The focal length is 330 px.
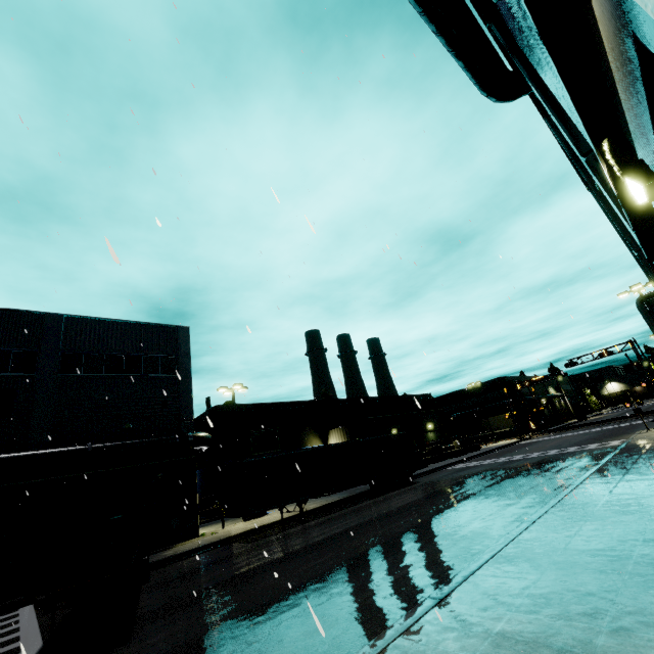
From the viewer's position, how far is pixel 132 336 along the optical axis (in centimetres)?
2373

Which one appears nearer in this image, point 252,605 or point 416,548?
point 252,605

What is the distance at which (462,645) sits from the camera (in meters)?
4.59

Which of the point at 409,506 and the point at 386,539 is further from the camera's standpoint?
the point at 409,506

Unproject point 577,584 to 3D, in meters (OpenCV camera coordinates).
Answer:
(4.23, 4.33, 5.52)

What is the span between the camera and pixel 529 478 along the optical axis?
57.3 feet

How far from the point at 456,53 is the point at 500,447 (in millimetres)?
44308

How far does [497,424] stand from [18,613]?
2462 inches

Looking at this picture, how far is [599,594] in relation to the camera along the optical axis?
509cm

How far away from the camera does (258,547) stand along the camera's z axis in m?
15.4

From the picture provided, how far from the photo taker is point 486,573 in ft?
21.8

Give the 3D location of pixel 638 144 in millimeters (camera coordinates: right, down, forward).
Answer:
(2844, -1667, 2988)

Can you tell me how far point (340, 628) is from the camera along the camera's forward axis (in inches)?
249

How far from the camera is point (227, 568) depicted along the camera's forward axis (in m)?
12.7

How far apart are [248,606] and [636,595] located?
26.9ft

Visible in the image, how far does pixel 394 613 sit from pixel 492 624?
7.39 ft

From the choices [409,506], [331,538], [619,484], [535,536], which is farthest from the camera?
[409,506]

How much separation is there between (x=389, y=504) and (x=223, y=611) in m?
12.8

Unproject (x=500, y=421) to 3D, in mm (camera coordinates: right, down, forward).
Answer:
(30755, 16784, 58062)

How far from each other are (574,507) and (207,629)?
10.5 m

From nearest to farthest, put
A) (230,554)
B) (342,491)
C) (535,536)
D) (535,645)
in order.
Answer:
(535,645)
(535,536)
(230,554)
(342,491)

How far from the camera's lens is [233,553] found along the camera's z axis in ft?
50.0
